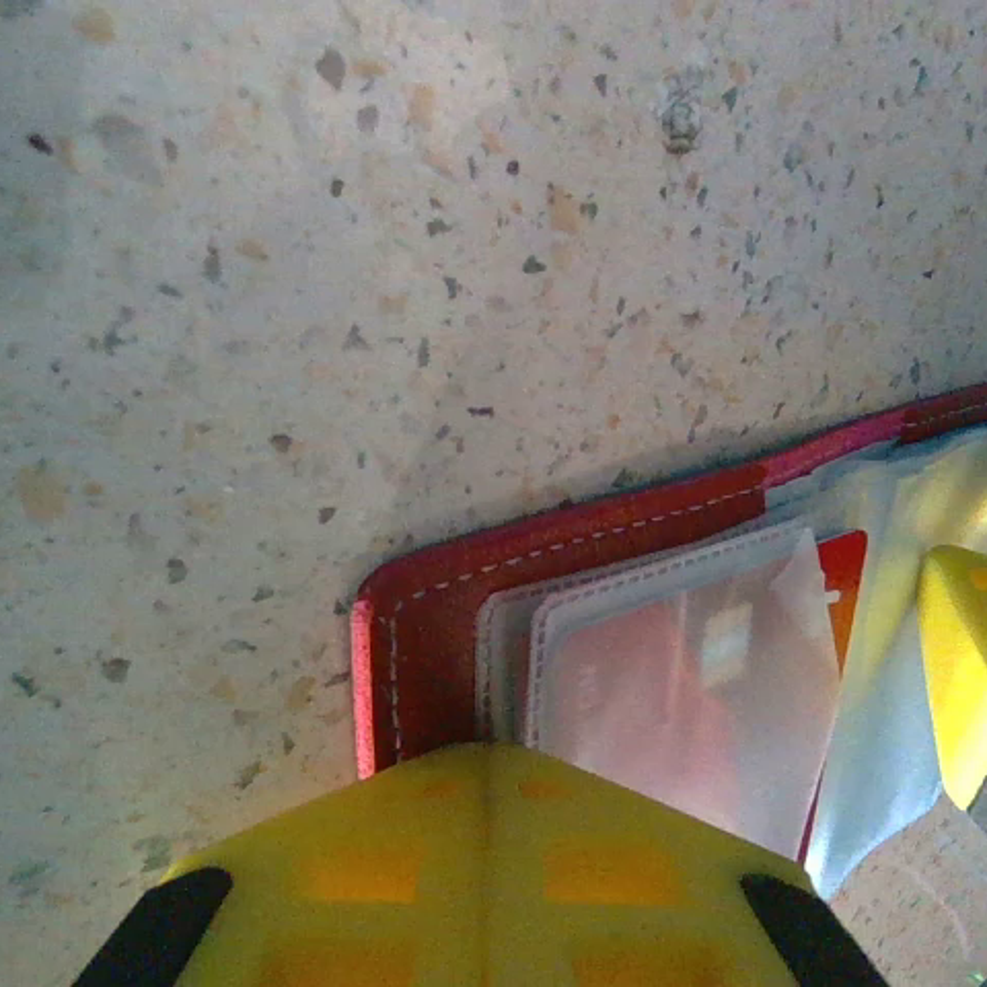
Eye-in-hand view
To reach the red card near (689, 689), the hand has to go right.
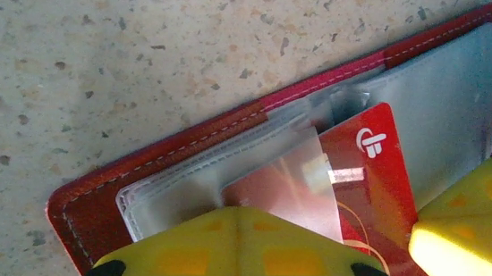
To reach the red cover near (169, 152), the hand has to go left.
